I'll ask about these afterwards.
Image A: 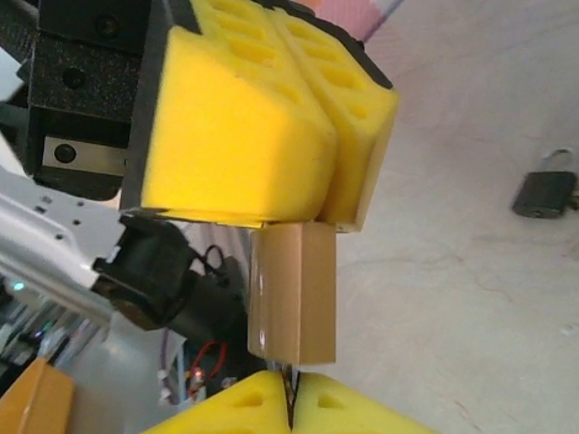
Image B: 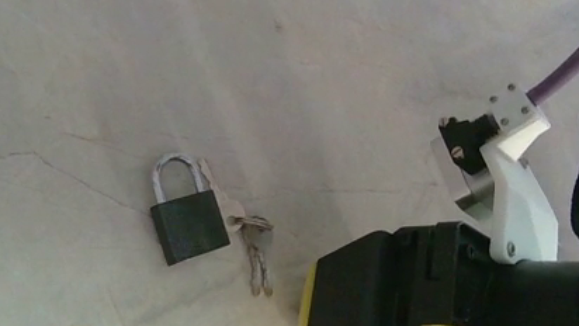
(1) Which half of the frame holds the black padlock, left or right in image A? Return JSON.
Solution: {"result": "right"}
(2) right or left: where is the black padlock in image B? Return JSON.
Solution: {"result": "left"}
